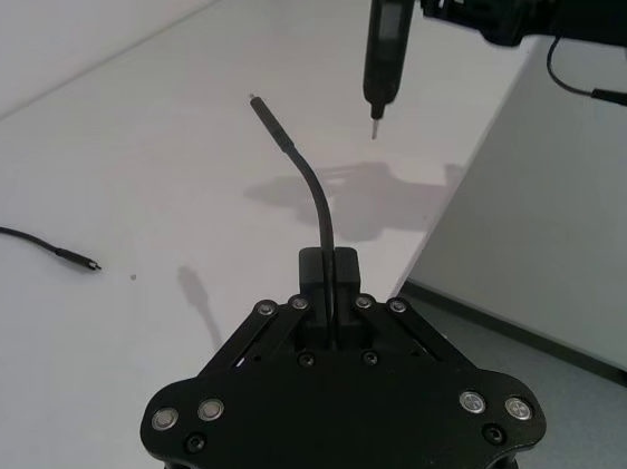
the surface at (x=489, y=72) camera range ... 511 mm
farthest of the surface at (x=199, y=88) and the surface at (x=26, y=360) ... the surface at (x=199, y=88)
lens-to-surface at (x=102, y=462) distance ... 242 mm
